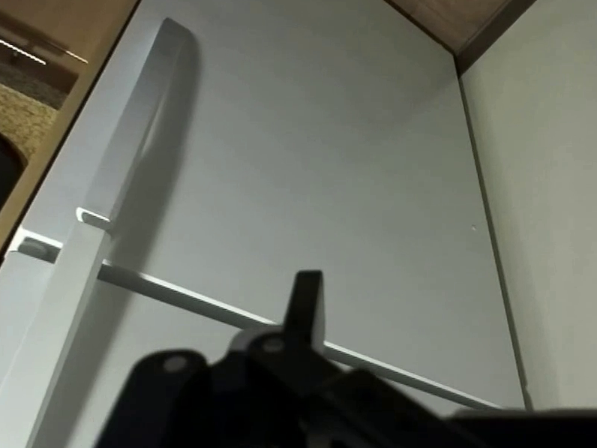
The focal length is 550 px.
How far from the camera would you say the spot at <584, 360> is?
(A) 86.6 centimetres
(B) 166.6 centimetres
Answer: A
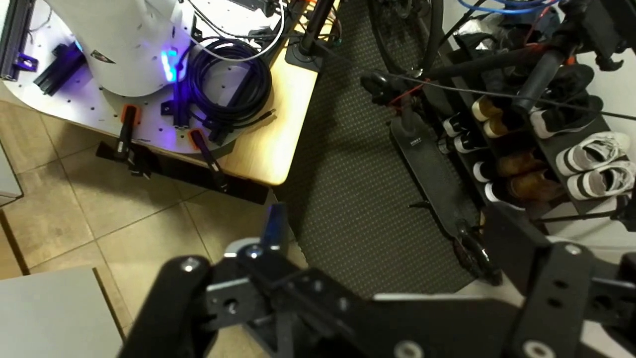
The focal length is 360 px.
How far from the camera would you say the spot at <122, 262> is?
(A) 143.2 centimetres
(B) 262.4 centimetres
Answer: A
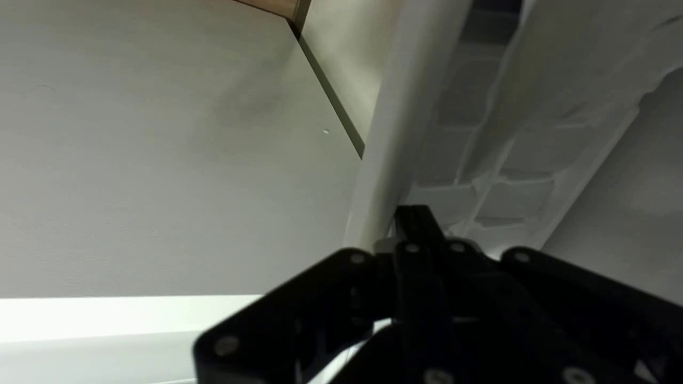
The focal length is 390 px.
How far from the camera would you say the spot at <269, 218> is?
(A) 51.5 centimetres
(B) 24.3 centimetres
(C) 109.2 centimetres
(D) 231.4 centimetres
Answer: A
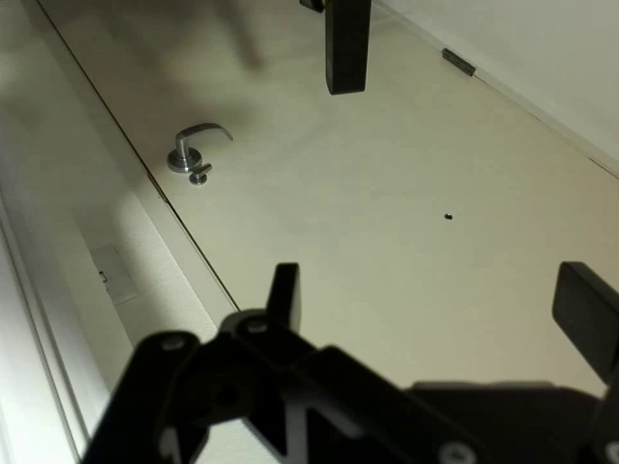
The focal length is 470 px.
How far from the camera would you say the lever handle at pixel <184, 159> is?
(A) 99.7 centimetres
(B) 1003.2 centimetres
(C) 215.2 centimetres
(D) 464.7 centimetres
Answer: A
